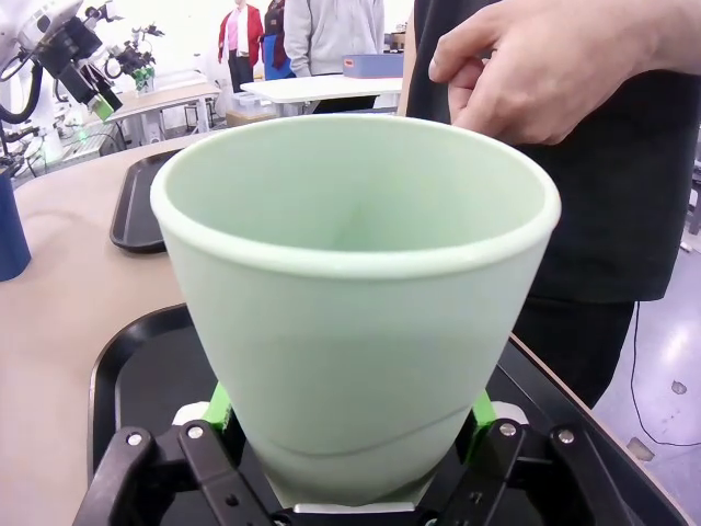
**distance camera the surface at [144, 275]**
Approx. 338 millimetres.

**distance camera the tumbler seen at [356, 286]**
Approx. 51 millimetres.

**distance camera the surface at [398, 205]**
Approx. 120 millimetres.

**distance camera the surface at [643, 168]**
Approx. 233 millimetres.

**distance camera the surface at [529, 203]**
Approx. 79 millimetres.

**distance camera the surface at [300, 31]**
Approx. 1510 millimetres.

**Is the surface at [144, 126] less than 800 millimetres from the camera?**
Nope.

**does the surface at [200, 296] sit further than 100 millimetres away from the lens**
Nope.

